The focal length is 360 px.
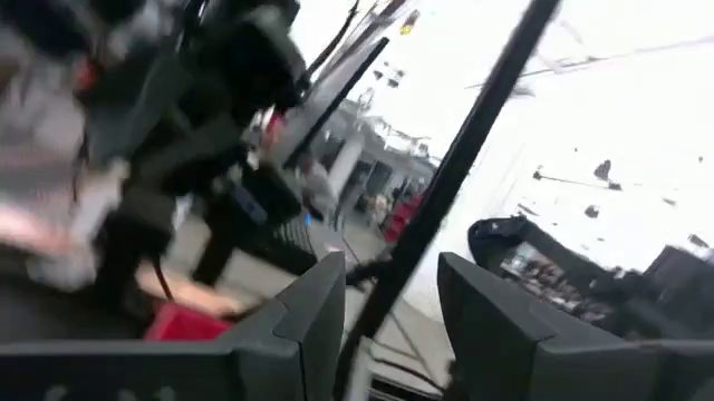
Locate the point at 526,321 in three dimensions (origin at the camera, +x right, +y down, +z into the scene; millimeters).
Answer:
(30, 21, 65)

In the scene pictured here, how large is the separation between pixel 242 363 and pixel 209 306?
63.7 centimetres

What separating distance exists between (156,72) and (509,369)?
0.20m

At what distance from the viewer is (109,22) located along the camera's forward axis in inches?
7.48

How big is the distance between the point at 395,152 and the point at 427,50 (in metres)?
1.38

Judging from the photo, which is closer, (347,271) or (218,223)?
(218,223)

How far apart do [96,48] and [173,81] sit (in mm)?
40

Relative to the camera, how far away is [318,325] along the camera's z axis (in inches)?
2.69

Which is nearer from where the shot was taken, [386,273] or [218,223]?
[218,223]

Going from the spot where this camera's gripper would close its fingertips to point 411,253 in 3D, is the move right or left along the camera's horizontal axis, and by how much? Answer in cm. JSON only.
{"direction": "right", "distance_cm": 6.9}

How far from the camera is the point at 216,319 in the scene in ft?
1.62

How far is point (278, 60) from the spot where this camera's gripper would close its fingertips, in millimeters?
165

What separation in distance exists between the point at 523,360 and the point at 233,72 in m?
0.22

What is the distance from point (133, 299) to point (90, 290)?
0.178ft

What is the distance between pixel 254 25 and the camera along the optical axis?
0.690ft

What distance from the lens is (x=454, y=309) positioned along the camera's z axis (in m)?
0.09

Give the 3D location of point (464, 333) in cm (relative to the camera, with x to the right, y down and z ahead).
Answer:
(2.5, 3.1, 8.6)

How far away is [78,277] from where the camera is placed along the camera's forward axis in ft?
1.57

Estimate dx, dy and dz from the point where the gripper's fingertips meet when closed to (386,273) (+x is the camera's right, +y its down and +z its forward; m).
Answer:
(0.031, 0.089, 0.454)

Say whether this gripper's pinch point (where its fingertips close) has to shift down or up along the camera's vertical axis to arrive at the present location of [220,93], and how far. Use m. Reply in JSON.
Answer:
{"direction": "up", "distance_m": 0.087}

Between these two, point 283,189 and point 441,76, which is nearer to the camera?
point 283,189

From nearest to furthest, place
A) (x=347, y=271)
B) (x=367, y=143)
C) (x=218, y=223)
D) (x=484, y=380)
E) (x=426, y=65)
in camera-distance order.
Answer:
1. (x=484, y=380)
2. (x=218, y=223)
3. (x=347, y=271)
4. (x=426, y=65)
5. (x=367, y=143)

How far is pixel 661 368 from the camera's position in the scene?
0.118 ft

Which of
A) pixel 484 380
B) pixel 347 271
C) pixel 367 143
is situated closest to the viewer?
pixel 484 380

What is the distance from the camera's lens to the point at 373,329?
0.57 m

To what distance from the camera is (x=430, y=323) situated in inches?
168.95

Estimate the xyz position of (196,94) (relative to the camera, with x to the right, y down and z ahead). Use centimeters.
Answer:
(-9.7, -6.6, 21.4)
